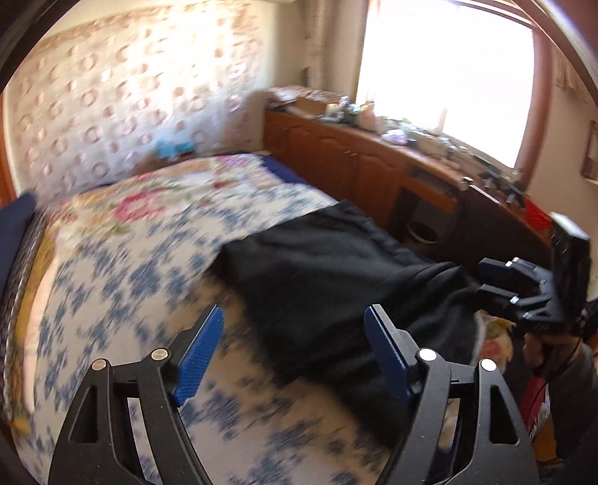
What distance is the spot at pixel x=342, y=92 from the camera at?
A: 1.578 m
B: 0.367 m
C: 0.762 m
D: 0.177 m
Answer: A
Note to self: check how much farther the spot at pixel x=226, y=107 is from the camera than the spot at pixel x=256, y=439.
A: 1.473 m
B: 0.670 m
Answer: A
Q: distance between the spot at pixel x=134, y=277 and the spot at pixel x=178, y=182?
A: 1.396 m
B: 0.930 m
Answer: B
Can you tell how far the spot at pixel x=270, y=388 is from the camera?
A: 0.041 m
B: 0.362 m
C: 0.084 m
D: 0.175 m
Answer: D
